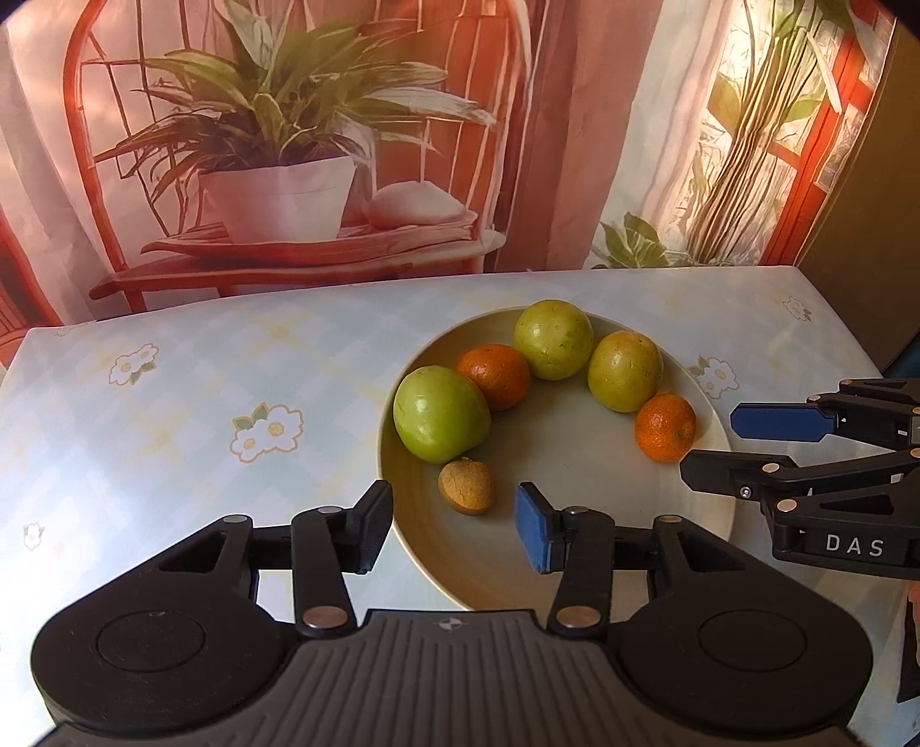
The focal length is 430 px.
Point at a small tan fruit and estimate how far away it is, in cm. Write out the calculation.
Pixel: (464, 481)
Endpoints: (462, 457), (466, 513)
Size in the image = √((466 − 462)² + (513 − 457)²) = 56 px
Actual size ≈ 2.7 cm
Distance from the camera = focal length × actual size / size in the image = 430 × 2.7 / 56 = 20.7 cm
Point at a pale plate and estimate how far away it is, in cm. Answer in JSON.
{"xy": [560, 439], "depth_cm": 23.3}
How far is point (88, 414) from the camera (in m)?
0.226
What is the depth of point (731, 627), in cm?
4.9
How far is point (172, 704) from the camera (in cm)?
3.5
